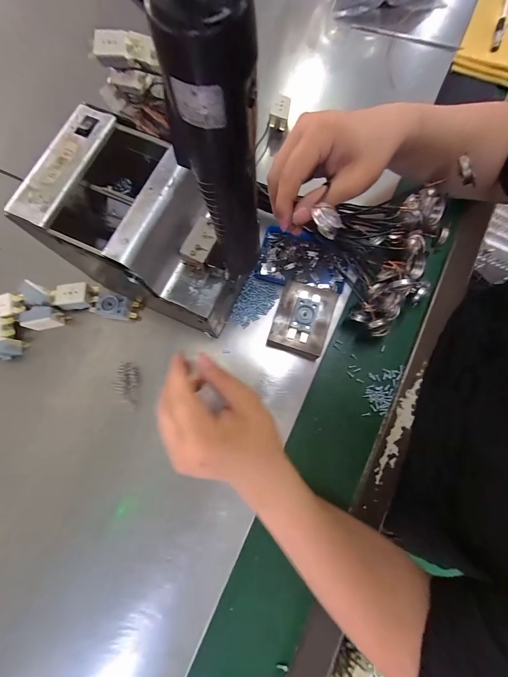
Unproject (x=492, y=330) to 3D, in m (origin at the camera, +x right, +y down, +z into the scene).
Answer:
(0.288, -0.010, 0.335)

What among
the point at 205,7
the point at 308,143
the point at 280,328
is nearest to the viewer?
the point at 205,7

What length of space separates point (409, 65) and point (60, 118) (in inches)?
23.58

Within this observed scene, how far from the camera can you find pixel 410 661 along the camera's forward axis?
0.232 meters

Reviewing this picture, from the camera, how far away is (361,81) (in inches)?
20.29

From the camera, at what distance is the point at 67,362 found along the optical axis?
0.363 meters

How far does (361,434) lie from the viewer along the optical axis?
0.349 m

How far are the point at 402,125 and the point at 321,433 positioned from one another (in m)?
0.330

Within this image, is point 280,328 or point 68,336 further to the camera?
point 68,336

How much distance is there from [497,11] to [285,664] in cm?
101.1

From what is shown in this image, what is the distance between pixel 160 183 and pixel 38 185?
0.341ft

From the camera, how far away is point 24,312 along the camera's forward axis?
0.348 meters

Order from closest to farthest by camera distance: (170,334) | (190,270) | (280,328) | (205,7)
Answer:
(205,7) → (190,270) → (280,328) → (170,334)

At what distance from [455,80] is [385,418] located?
550 mm

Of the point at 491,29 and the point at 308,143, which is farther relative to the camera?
the point at 491,29

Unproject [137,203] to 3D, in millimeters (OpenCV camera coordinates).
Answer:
(-94, -110, 232)

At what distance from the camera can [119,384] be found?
0.336 meters

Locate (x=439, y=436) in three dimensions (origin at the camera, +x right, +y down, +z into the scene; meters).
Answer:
(0.226, 0.120, 0.338)

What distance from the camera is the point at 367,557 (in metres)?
0.265

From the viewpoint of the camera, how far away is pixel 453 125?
0.971ft

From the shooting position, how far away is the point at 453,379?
34.7 centimetres

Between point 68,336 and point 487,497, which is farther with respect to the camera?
point 68,336

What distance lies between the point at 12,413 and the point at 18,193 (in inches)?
15.33
